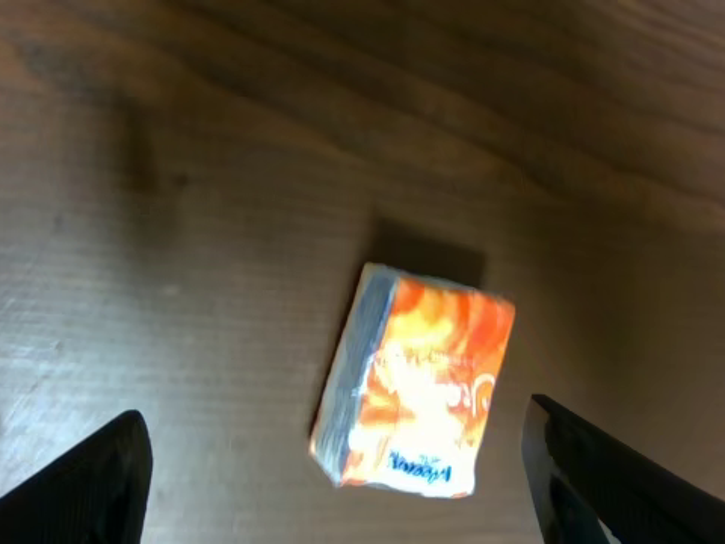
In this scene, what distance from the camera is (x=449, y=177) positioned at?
0.19 m

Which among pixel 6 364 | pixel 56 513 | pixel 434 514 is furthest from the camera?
pixel 434 514

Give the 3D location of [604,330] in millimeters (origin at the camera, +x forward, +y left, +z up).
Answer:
(236, -112, -27)

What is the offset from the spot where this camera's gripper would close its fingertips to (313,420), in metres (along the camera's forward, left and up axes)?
(0.087, 0.011, -0.021)

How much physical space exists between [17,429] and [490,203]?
0.18 metres

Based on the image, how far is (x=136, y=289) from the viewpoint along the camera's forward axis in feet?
0.48

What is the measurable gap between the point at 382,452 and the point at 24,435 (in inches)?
4.41

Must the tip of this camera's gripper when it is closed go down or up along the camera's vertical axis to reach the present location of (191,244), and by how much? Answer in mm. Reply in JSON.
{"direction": "up", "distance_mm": 43}

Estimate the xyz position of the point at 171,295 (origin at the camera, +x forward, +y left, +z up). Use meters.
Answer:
(0.153, 0.061, -0.008)

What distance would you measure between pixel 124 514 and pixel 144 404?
77 millimetres

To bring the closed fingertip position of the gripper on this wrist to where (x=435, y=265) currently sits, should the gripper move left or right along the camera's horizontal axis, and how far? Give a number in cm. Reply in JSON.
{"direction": "right", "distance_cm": 3.6}

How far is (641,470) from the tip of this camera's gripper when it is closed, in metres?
0.05

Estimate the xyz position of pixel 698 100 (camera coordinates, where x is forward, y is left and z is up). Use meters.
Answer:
(0.236, -0.154, 0.079)

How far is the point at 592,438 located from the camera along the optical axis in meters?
0.08

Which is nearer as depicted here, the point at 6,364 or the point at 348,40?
the point at 6,364

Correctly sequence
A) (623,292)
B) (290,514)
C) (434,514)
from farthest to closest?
(623,292) → (434,514) → (290,514)

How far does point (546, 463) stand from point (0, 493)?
0.513ft

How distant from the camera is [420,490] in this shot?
0.17 metres

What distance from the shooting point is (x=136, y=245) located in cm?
14.6

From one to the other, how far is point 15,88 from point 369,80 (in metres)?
0.11

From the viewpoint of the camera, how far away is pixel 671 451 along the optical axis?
0.891 ft

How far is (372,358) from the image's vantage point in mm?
156

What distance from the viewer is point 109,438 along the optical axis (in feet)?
0.26

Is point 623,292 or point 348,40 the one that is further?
point 623,292

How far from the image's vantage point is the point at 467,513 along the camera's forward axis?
0.722 feet

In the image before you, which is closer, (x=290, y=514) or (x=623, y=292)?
(x=290, y=514)

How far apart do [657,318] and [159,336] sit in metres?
0.23
